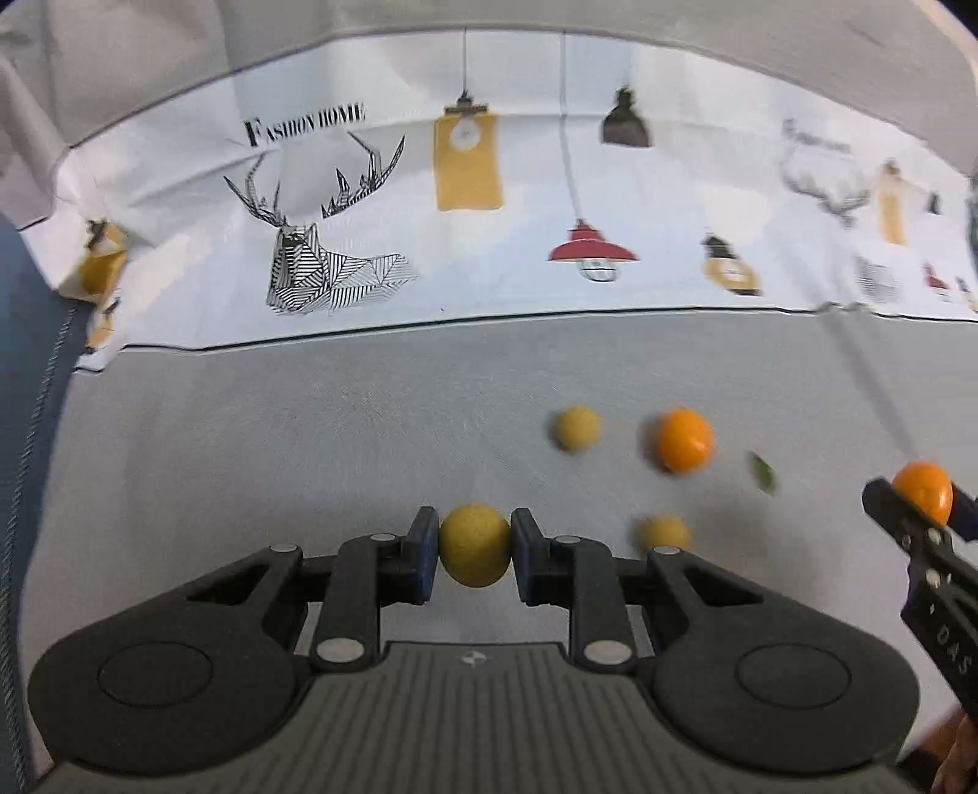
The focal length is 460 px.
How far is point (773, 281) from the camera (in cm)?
36.5
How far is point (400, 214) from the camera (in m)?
0.381
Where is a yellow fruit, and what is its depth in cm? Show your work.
Pixel: (474, 545)
Edges: (475, 502), (475, 588)
Span in pixels = 588 − 502 = 86 px
Physical span ≈ 2.6 cm
Distance = focal length × physical span ÷ span in pixels = 460 × 2.6 ÷ 86 = 13.9 cm
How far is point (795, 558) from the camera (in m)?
0.235
